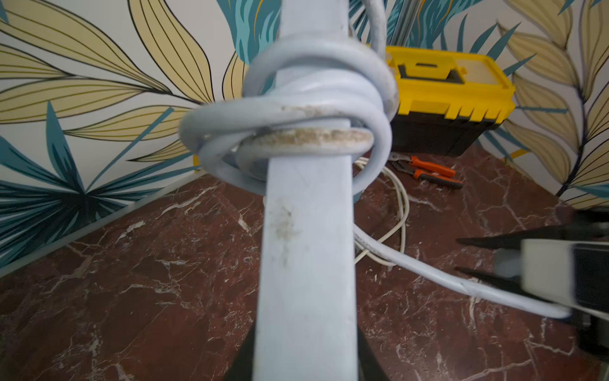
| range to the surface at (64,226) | 415mm. |
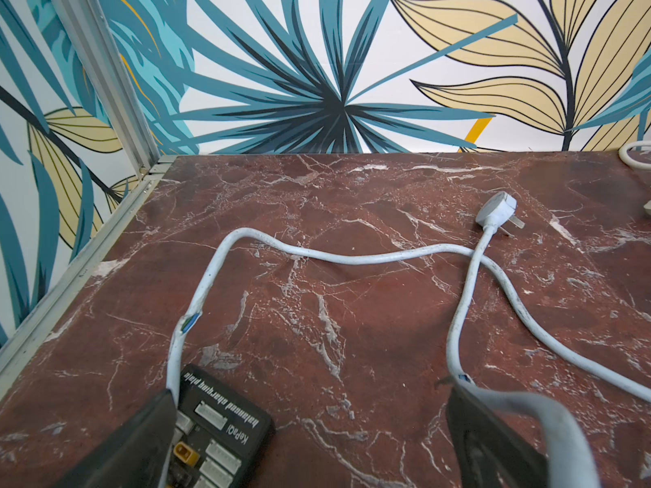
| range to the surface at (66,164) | 310mm. |
